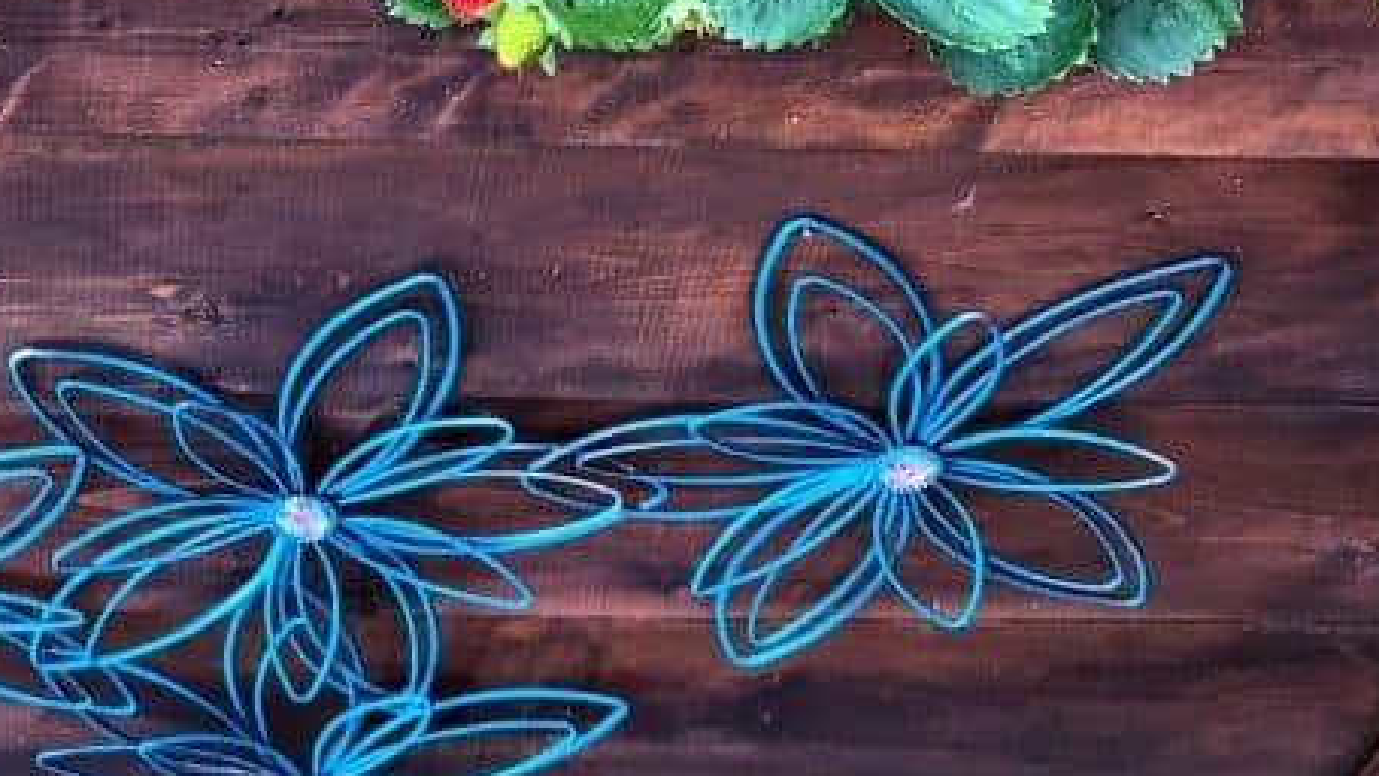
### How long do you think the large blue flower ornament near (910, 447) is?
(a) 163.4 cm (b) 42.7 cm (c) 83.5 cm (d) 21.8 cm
d

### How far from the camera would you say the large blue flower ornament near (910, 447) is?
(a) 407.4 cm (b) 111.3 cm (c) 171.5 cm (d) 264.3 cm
b

